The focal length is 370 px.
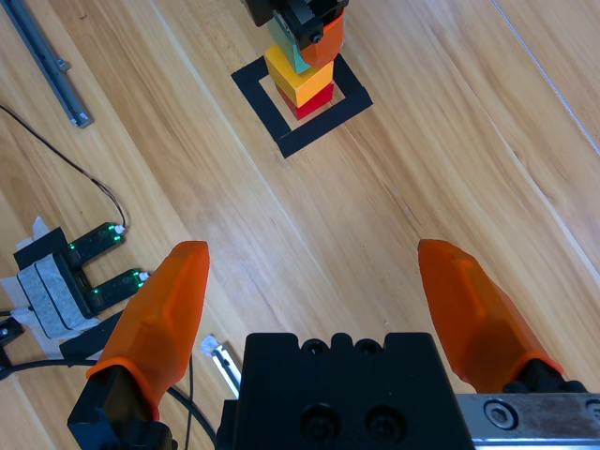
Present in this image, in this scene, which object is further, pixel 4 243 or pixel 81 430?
pixel 4 243

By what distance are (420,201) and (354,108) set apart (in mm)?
111

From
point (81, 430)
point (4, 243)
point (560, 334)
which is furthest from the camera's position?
point (4, 243)

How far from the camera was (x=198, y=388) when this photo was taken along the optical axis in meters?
0.355

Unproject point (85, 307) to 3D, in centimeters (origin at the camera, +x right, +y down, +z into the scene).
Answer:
(-20.1, 7.0, 34.3)

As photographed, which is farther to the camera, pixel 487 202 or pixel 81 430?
pixel 487 202

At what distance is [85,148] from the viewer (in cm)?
36.9

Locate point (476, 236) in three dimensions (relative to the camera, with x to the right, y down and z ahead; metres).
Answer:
(0.169, 0.004, 0.350)

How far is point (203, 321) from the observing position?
357mm

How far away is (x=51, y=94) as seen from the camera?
0.373m

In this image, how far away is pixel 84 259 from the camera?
0.354 metres

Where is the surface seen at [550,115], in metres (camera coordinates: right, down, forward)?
(0.242, -0.113, 0.351)

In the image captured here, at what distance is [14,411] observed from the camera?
36.0 cm

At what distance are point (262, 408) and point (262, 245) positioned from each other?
11.52 inches

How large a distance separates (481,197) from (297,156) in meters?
0.181

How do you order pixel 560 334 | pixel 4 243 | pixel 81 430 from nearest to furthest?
pixel 81 430
pixel 560 334
pixel 4 243

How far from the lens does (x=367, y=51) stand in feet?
1.186

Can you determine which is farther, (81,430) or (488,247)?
(488,247)

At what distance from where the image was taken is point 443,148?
1.163ft

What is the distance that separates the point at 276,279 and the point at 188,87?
0.693 ft

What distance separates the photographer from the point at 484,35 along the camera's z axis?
35.7 cm

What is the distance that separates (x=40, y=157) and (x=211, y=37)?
212 millimetres
